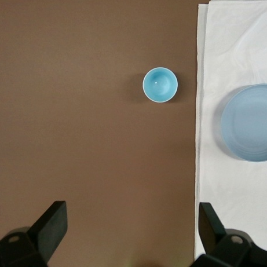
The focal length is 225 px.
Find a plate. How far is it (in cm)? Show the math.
Position in the image: (260, 121)
Edge pixels: (260, 83), (260, 161)
Size in the image = 161 − 83 = 78 px
Actual size ≈ 20.0 cm
Distance from the camera = focal length × actual size ÷ size in the image = 225 × 20.0 ÷ 78 = 57.7 cm
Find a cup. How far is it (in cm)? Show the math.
Position in the image: (160, 84)
Edge pixels: (160, 67), (160, 102)
Size in the image = 102 − 67 = 35 px
Actual size ≈ 8.4 cm
Distance from the camera = focal length × actual size ÷ size in the image = 225 × 8.4 ÷ 35 = 54.0 cm
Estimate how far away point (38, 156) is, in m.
0.63
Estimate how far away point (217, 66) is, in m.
0.56
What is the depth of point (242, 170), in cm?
60.9
